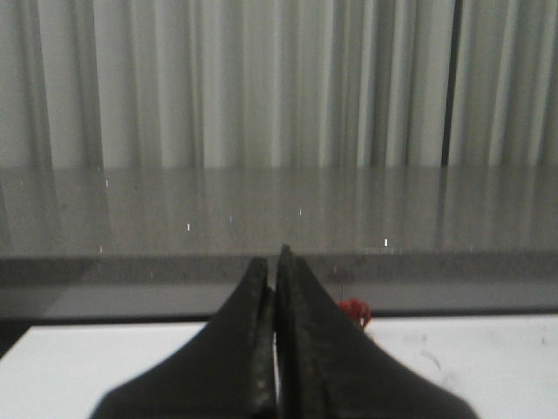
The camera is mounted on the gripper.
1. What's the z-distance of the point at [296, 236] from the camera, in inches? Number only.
25.0
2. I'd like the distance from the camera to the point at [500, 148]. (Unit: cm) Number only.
120.8
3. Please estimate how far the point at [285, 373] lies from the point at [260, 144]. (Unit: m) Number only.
1.148
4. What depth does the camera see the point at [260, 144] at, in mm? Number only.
1225
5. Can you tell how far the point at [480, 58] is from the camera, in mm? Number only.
1163
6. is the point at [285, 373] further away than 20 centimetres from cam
Nope.
